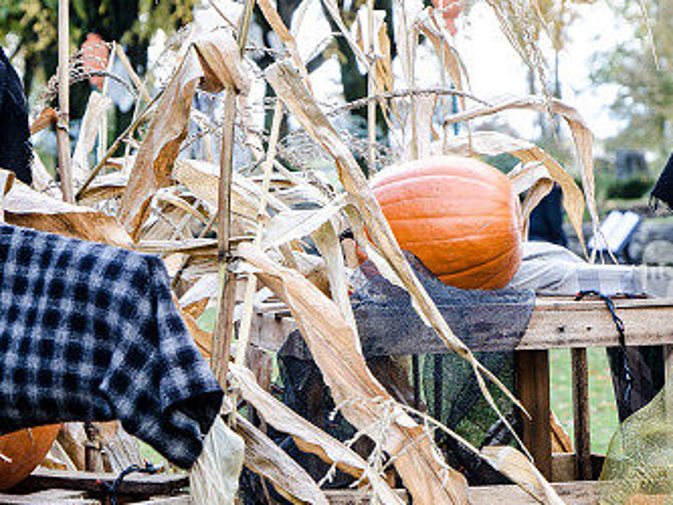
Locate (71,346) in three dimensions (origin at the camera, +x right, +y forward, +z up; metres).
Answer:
(-0.36, 1.82, -0.13)

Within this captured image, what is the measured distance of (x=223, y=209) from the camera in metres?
1.92

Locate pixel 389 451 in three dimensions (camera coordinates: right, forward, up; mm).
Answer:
(76, 1978, -291)

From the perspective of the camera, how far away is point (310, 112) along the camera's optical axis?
1946 mm

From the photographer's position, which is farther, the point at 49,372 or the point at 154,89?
the point at 154,89

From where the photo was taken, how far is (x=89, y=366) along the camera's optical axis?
5.96 feet

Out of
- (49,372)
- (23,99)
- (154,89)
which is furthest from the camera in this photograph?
(154,89)

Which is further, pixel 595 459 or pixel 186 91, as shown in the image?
pixel 595 459

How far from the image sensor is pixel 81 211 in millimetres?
1993

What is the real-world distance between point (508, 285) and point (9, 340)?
3.70ft

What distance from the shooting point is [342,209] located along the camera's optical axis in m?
2.08

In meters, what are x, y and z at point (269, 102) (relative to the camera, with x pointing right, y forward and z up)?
(-0.11, 2.25, 0.25)

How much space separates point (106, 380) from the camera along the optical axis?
70.6 inches

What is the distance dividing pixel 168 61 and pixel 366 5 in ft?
1.58

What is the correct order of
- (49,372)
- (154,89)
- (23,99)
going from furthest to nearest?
(154,89) → (23,99) → (49,372)

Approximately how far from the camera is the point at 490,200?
2.52 m

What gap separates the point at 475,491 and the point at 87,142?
1.21 metres

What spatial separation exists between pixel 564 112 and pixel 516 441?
0.64m

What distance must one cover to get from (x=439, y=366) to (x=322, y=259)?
1.71ft

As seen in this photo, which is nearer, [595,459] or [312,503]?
[312,503]

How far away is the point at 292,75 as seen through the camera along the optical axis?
198 centimetres

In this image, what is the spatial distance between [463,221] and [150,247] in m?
0.67

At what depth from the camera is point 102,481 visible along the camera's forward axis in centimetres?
224
